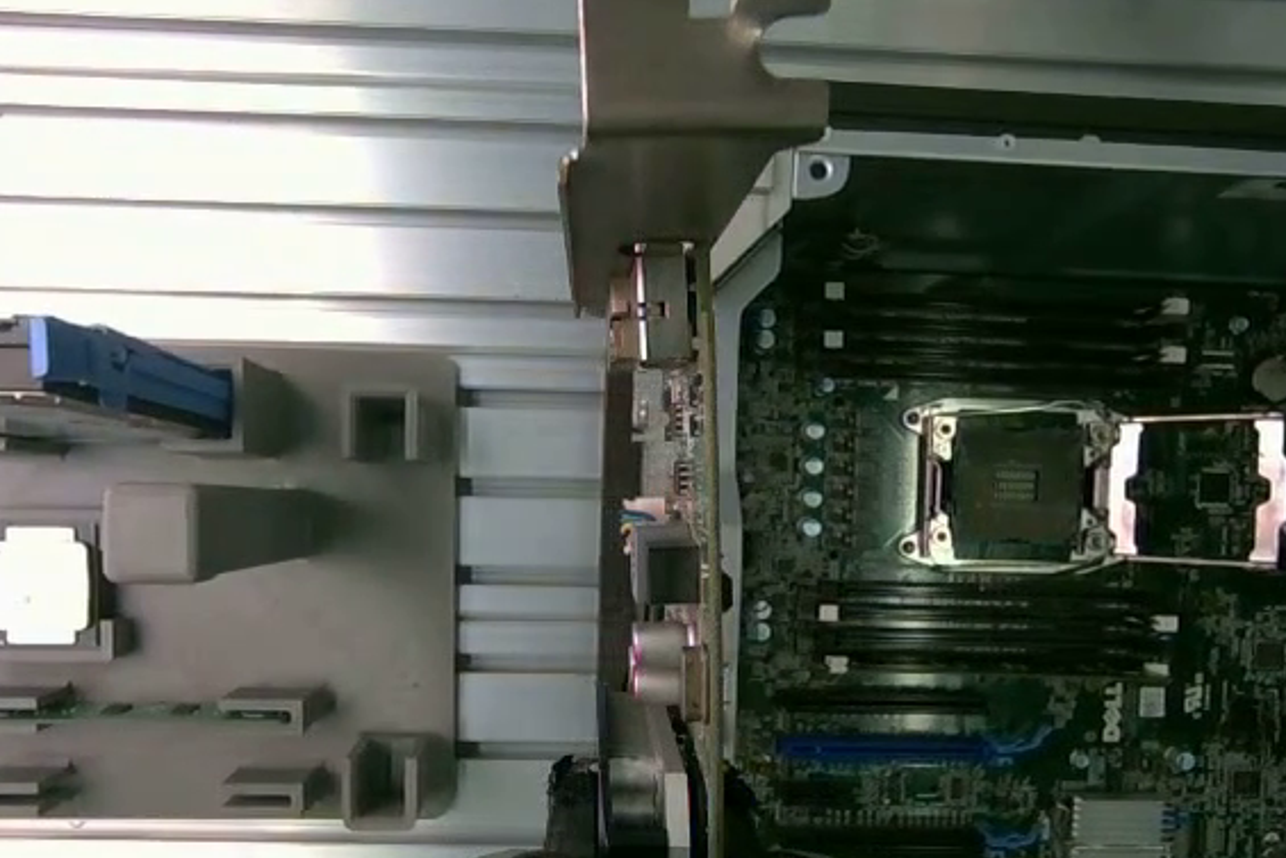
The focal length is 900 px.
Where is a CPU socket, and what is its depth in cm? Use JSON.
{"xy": [1011, 472], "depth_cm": 38.9}
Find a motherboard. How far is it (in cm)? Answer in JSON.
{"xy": [1032, 576], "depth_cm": 39.2}
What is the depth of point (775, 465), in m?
0.39
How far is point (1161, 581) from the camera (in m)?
0.40
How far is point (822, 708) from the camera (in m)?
0.39
